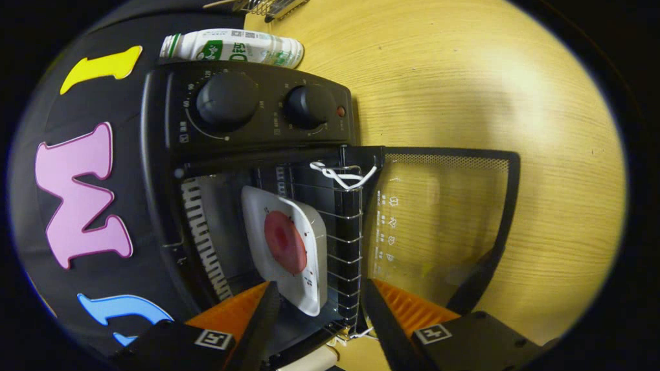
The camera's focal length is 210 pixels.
Judging by eye, the black toaster oven @ (160, 149) is 7.8 centimetres from the camera.
Judging by eye, the white square plate @ (263, 214) is 22.2 centimetres from the camera.
Judging by eye, the spot at (397, 208) is 20.4 centimetres from the camera.
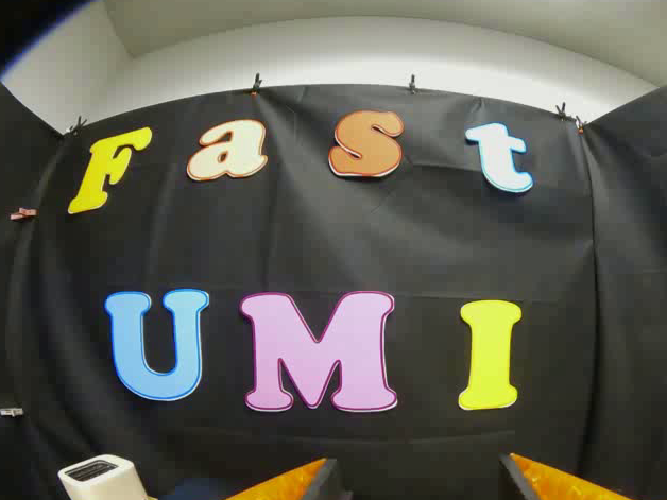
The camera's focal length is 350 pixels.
Judging by eye, the spot at (503, 385) is 71.0 centimetres from the camera.
Judging by eye, the spot at (462, 375) is 72.8 centimetres from the camera.
Judging by eye, the spot at (389, 467) is 65.8 centimetres from the camera.
